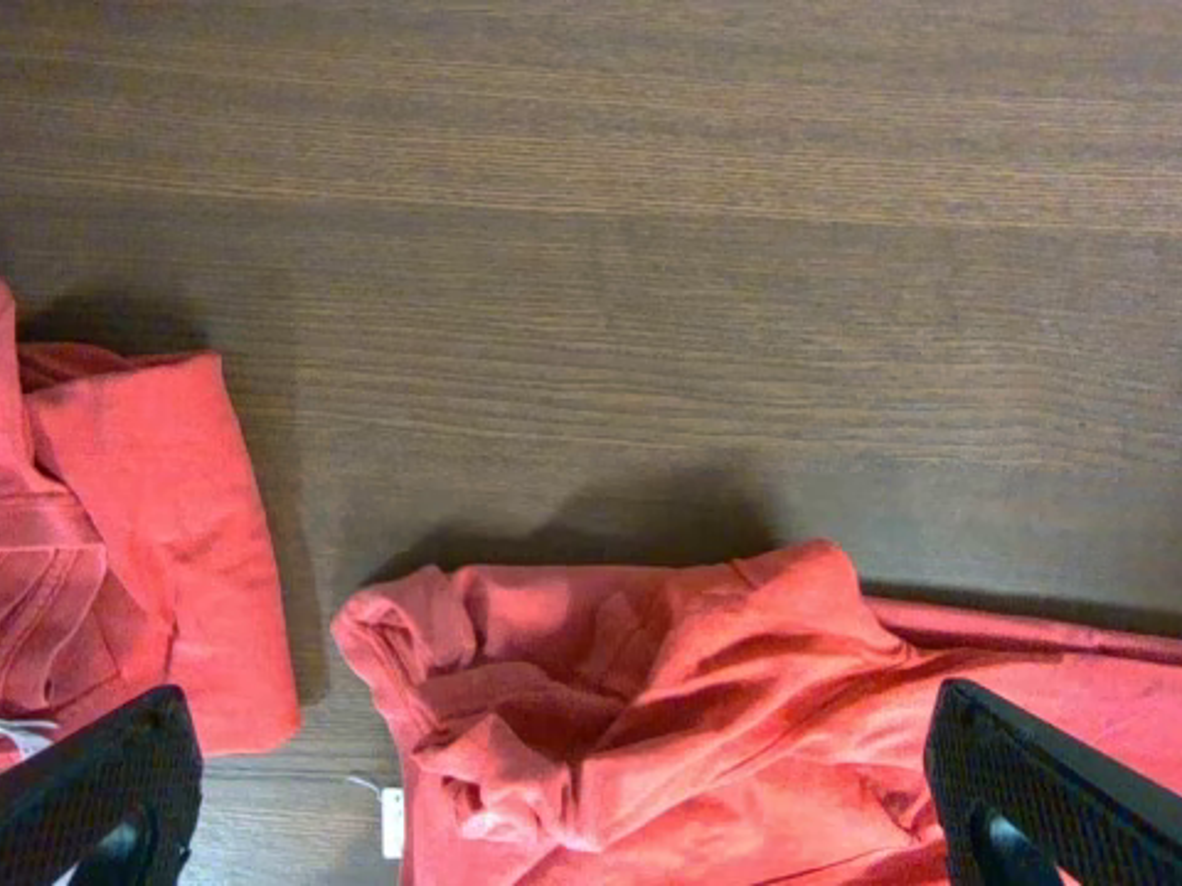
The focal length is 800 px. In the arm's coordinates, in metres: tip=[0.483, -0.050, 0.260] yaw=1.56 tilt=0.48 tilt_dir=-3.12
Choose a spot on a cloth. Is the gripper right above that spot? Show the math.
Cloth: pixel (656, 722)
Going straight down, the gripper lands at: (574, 533)
Gap right in the picture ≈ 0.033 m
Gap up in the picture ≈ -0.068 m
Picture right, in the arm's axes = (cos(yaw), sin(yaw)) = (cos(1.56), sin(1.56)) = (0.011, 1.000)
Picture up, in the arm's axes = (-sin(yaw), cos(yaw)) = (-1.000, 0.011)
Move = gap right · picture right + gap up · picture up = 0.033 · (0.011, 1.000) + (-0.068) · (-1.000, 0.011) = (0.068, 0.032) m
New position = tip + move = (0.483, -0.050) + (0.068, 0.032) = (0.551, -0.018) m
Distance to move = √(0.068² + 0.032²) = 0.075 m
Lined up (within 0.02 m)? 0.075 ≥ 0.02, so no
